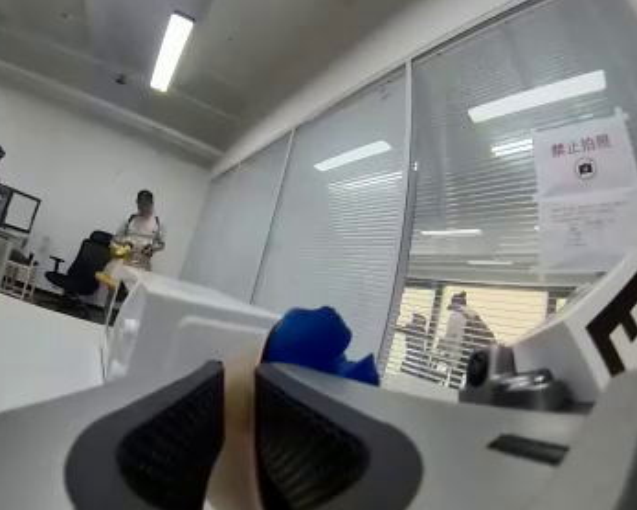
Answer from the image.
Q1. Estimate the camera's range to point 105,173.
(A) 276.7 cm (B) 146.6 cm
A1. (A)

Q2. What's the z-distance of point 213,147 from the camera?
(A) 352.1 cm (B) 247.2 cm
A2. (A)

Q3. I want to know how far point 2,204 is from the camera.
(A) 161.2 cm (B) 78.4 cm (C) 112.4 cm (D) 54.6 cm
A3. (A)

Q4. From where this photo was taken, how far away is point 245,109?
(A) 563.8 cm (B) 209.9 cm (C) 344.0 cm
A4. (C)

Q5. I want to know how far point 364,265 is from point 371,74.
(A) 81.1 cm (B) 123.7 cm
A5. (B)

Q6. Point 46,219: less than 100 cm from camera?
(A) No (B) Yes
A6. (A)

